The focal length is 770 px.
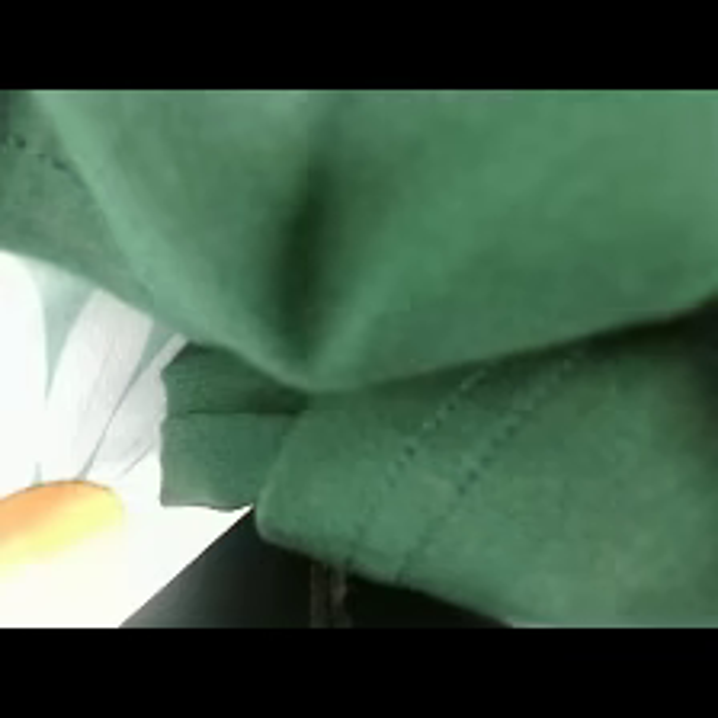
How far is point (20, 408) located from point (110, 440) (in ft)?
0.056

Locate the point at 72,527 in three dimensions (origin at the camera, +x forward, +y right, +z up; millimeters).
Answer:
(135, -46, -27)

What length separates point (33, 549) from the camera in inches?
5.20

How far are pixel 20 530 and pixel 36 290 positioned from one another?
0.044 meters

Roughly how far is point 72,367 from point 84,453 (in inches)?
0.72

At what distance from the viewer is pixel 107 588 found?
14.7 cm

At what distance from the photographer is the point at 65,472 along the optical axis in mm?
129

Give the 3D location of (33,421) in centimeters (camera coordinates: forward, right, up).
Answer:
(12.0, -4.7, -0.8)

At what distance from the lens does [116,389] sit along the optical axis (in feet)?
0.408

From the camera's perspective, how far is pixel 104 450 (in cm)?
13.0

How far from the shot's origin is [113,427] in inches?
5.07

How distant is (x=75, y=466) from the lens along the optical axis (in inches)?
5.10

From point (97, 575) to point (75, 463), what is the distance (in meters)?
0.027

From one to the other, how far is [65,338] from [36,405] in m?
0.012

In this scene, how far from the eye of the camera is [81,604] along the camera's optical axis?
145 millimetres

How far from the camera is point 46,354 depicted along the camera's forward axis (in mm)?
115

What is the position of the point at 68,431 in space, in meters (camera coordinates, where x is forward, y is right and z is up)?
(0.125, -0.043, -0.010)
